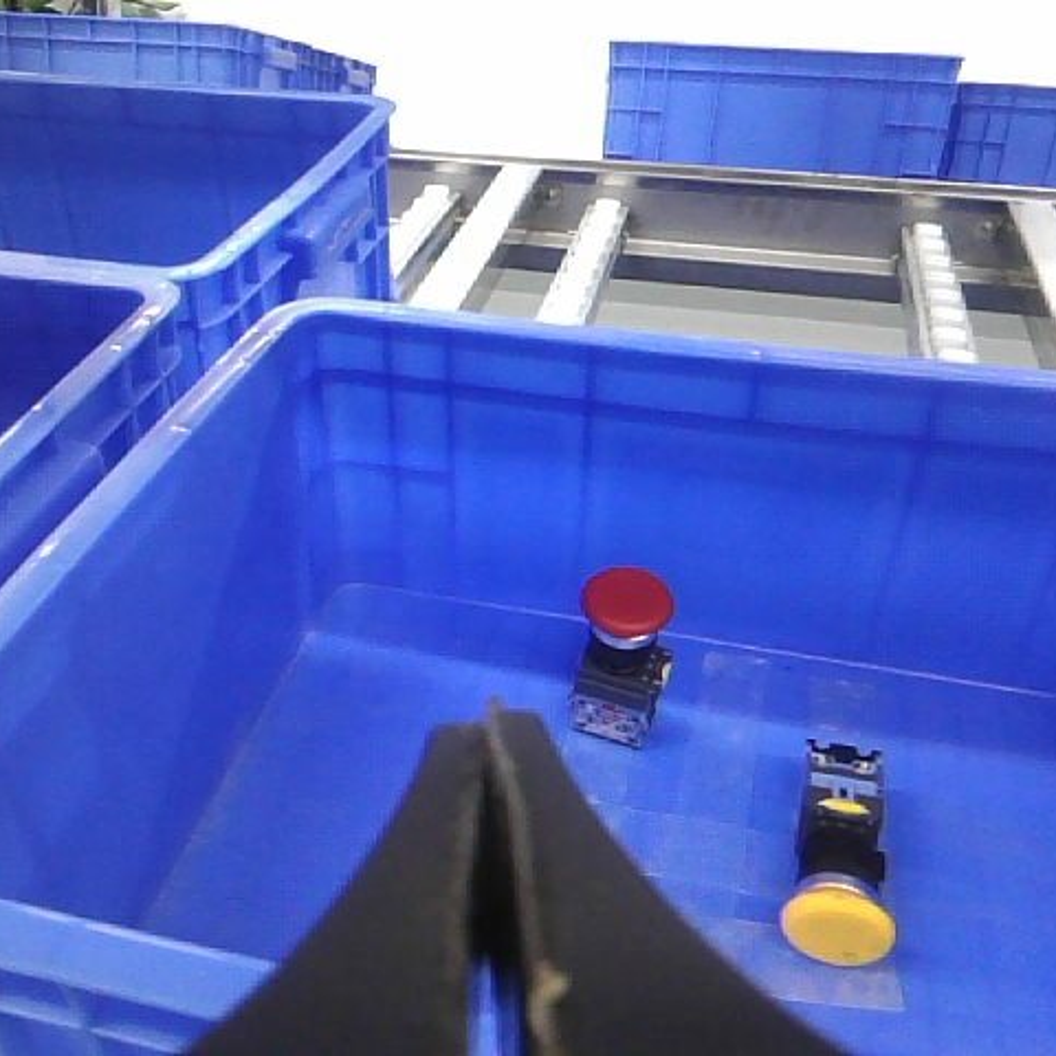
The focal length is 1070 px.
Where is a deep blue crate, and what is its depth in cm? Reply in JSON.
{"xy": [749, 108], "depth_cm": 113.7}
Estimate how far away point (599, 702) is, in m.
0.453
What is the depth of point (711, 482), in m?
0.459
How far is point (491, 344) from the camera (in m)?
0.449
